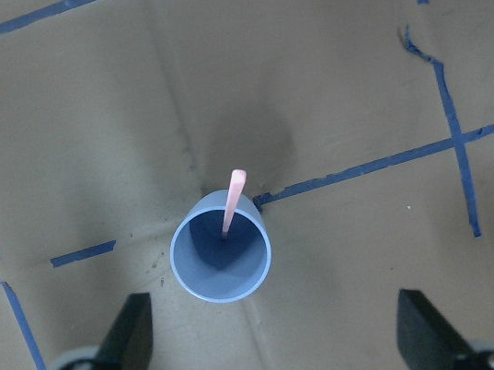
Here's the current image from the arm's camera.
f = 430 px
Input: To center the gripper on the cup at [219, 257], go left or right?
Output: left
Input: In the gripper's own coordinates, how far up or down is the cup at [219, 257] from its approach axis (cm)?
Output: down: 6.5cm
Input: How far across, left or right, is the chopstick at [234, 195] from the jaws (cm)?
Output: left: 1.8cm
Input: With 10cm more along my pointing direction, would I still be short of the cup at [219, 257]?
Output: yes
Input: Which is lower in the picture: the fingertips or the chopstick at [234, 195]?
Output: the fingertips
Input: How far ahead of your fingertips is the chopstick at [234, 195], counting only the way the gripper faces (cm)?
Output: 16.9cm
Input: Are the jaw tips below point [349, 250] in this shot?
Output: yes
